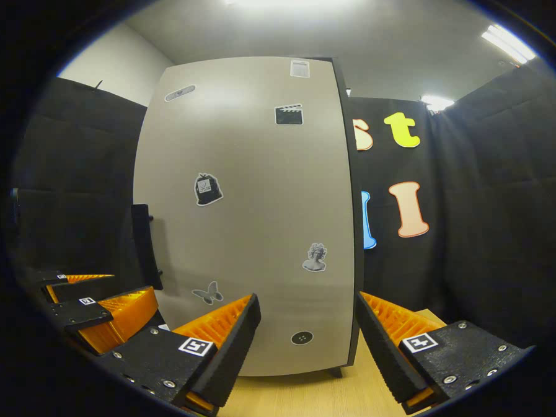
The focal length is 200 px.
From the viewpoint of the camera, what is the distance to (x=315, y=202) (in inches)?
11.53

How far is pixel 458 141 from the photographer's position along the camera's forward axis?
63.5 cm

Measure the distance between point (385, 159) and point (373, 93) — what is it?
0.591m

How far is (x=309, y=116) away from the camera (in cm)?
29.2

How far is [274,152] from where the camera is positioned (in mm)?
285

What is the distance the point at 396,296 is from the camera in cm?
69.0

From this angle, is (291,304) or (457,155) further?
(457,155)

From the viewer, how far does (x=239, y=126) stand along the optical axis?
27.8 centimetres

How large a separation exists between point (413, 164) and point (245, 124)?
0.893 m

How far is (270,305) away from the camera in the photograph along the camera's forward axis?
28.2 cm

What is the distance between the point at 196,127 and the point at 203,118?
2.1 cm

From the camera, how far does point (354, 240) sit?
30.1 cm

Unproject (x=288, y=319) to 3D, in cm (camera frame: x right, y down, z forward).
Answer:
(1.1, 21.1, 28.6)

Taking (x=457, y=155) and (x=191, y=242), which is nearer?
(x=191, y=242)

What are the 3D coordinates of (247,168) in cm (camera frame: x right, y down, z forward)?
(-4.5, -6.5, 28.0)

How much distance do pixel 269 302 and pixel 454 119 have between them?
1245mm

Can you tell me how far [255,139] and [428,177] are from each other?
2.969ft

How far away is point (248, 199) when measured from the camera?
280 millimetres

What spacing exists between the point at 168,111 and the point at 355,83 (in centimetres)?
128.7

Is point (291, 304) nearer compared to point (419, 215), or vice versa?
point (291, 304)

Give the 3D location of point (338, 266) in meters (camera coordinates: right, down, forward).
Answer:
(0.095, 0.106, 0.297)
